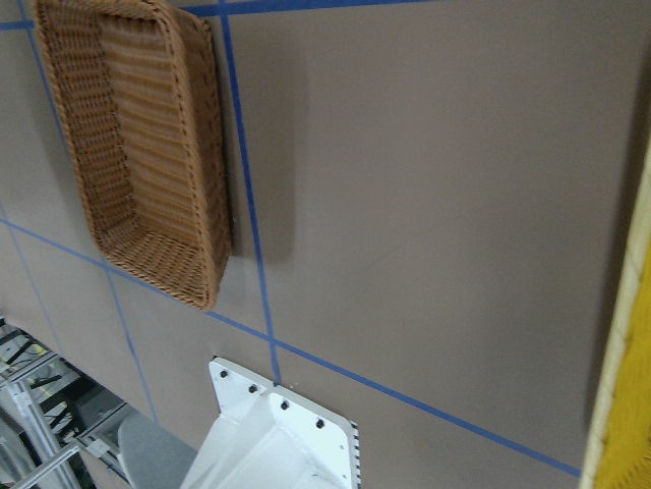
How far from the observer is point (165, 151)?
1.869ft

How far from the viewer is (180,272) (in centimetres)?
59.6

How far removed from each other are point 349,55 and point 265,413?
484 millimetres

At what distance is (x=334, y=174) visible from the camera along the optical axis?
0.435 metres

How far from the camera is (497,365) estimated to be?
1.364ft

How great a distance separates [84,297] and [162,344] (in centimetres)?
25.0

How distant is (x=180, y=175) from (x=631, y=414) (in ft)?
1.644

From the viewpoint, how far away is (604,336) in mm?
348

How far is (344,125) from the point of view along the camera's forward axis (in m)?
0.405

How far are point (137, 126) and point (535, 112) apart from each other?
1.534ft

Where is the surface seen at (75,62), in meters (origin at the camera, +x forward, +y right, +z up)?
(0.543, -0.290, 0.209)

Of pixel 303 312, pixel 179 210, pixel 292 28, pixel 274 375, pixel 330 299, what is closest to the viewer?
pixel 292 28

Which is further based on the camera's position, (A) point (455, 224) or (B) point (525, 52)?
(A) point (455, 224)

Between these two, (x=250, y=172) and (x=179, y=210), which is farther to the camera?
(x=179, y=210)

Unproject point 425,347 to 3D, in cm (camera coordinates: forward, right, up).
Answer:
(45.9, 9.8, -10.3)

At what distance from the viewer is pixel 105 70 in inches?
22.12

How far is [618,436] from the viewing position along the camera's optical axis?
32.3cm

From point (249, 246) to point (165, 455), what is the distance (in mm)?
961

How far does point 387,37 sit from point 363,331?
0.957 feet

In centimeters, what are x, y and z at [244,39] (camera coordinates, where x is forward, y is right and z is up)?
(42.7, -7.4, 18.5)

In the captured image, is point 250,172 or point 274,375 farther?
point 274,375

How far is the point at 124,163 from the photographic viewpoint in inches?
24.70

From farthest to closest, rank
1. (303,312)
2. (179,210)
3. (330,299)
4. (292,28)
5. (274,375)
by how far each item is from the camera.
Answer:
(274,375)
(179,210)
(303,312)
(330,299)
(292,28)
